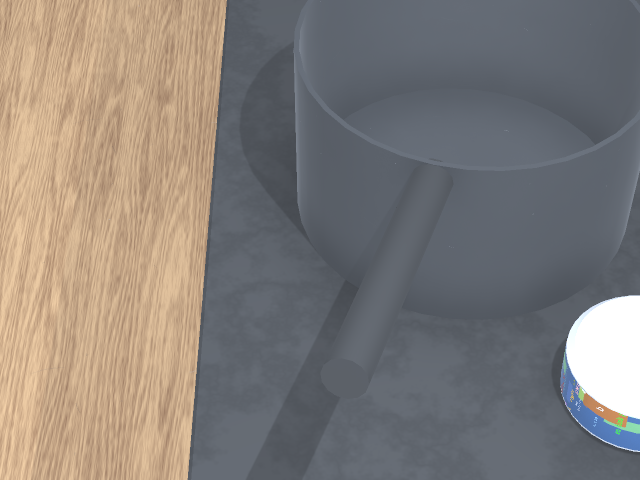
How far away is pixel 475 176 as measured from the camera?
35.08 inches

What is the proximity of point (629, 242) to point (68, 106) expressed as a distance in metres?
1.234

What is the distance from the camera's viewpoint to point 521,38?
1066 millimetres

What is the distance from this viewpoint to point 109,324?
189.2cm

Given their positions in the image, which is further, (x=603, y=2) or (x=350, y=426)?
(x=603, y=2)

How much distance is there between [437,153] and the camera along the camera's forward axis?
106.0cm

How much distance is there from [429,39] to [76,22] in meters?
1.248

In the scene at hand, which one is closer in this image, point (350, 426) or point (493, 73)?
point (350, 426)

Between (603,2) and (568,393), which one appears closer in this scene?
(568,393)

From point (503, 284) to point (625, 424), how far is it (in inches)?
4.23

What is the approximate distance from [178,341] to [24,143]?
1.207 ft

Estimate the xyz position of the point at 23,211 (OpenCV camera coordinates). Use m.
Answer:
(-0.338, -0.032, 2.011)

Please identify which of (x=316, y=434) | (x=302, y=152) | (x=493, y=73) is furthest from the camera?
(x=493, y=73)

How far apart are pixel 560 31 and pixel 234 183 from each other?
0.213 m

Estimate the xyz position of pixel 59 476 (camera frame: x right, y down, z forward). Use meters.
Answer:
(-0.258, 0.234, 1.749)

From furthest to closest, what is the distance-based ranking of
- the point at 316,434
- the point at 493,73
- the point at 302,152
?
the point at 493,73 → the point at 302,152 → the point at 316,434

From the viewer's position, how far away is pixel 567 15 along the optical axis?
1037 mm

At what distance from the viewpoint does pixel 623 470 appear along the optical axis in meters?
0.900

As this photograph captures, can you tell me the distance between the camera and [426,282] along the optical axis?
954 mm

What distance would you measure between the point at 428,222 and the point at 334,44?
0.210m

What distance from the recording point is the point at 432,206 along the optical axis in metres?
0.864

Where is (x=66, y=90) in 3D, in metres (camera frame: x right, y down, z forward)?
(-0.310, -0.183, 2.160)

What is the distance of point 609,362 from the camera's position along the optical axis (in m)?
0.905
